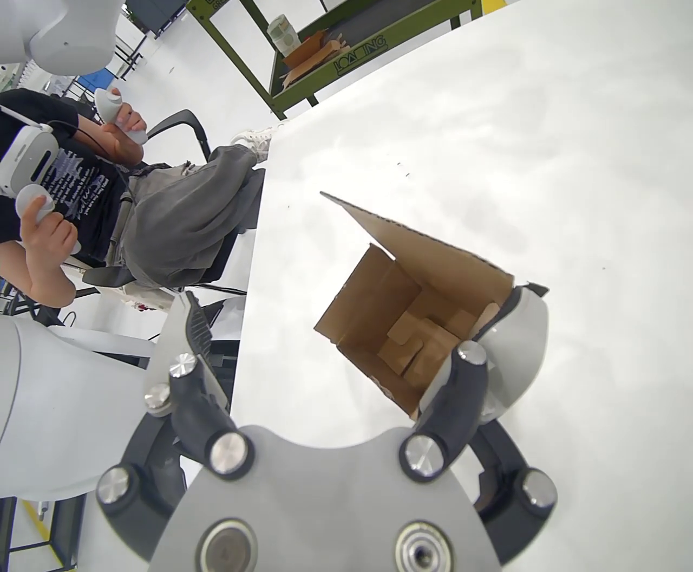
What's the spatial distance between pixel <384, 187> and pixel <276, 252>? (in centimetres) Tell me briefly.
approx 17.5 cm
What's the spatial distance between pixel <475, 73> and pixel <228, 191>? (in centimetres) Tell me briefly.
approx 44.4 cm
What's the spatial distance between pixel <208, 232> and pixel <391, 67>? (in centimetres) Tell me briefly.
approx 39.6 cm
Could you check which is nearer to the camera, pixel <208, 232> or pixel <384, 187>? Tell me briefly.
Pixel <384, 187> sits closer.
Range to pixel <228, 191>? (in centimetres) Tell me briefly.
Looks like 50.3 cm.
Say the depth of pixel <391, 67>. (in centimetres) Tell me briefly.
Approximately 35.8 cm.
Is pixel <276, 252> less than 15 cm from the camera?
no
